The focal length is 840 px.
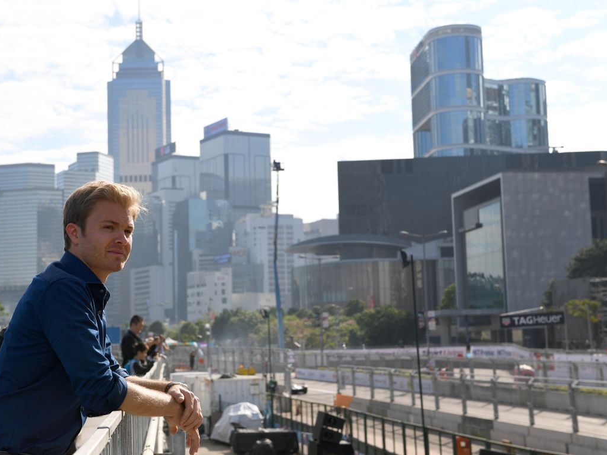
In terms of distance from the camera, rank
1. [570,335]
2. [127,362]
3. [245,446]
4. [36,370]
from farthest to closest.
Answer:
[570,335], [245,446], [127,362], [36,370]

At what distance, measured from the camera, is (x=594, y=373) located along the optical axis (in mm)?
29928

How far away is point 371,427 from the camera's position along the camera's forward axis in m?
18.5

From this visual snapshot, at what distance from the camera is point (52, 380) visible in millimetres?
2914

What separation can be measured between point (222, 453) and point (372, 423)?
29.1ft

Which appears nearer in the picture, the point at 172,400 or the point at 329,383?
the point at 172,400

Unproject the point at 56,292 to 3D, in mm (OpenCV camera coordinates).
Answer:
(-839, 219, 2861)

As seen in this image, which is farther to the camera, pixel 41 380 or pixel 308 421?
pixel 308 421

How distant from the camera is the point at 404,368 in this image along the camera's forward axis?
4908 cm

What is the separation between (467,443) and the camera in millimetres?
13408

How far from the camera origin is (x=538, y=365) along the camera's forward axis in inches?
1259

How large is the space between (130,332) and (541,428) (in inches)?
502

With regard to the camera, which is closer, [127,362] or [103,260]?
[103,260]

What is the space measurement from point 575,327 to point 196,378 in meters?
50.3

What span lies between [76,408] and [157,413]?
0.29m

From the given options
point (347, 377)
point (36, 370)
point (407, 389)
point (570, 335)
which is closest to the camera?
point (36, 370)

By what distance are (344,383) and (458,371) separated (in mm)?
6091

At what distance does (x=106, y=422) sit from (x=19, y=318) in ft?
2.50

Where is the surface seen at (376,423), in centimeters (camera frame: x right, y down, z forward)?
(160, 428, 1836)

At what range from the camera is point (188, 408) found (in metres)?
3.19

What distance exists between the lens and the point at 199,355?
5467cm

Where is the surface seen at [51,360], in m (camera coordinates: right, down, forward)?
(-0.87, 0.46, 2.90)

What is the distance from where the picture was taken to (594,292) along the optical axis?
77.8 meters
